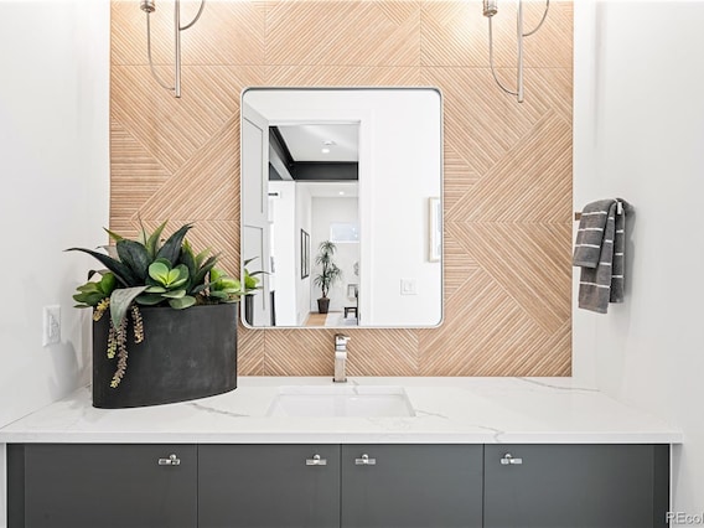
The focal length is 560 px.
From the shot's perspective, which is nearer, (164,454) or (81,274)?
(164,454)

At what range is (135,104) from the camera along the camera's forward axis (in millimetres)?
1890

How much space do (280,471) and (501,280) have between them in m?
1.00

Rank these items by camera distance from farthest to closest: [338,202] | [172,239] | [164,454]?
1. [338,202]
2. [172,239]
3. [164,454]

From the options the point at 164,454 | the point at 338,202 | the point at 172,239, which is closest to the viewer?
the point at 164,454

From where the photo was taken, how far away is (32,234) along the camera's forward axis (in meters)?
1.44

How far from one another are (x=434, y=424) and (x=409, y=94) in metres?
1.10

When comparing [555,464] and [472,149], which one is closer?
[555,464]

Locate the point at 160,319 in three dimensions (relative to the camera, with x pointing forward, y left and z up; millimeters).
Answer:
(1486, 506, -146)

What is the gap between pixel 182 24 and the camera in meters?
1.90

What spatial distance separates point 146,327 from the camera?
148cm

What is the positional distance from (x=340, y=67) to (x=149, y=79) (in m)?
0.64

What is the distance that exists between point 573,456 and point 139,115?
1.65m

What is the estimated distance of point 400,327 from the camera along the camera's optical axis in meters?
1.90

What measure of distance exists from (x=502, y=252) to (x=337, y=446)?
0.94 meters

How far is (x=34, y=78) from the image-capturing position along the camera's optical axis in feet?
4.77

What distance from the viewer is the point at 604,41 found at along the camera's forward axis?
1693mm

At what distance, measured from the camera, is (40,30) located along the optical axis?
1483 millimetres

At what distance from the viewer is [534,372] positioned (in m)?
1.92

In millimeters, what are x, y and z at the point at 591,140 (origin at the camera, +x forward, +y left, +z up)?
(1772, -753, 387)

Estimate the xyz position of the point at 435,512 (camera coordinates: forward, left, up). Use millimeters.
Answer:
(1307, -194, -576)

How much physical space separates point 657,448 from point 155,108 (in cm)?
176
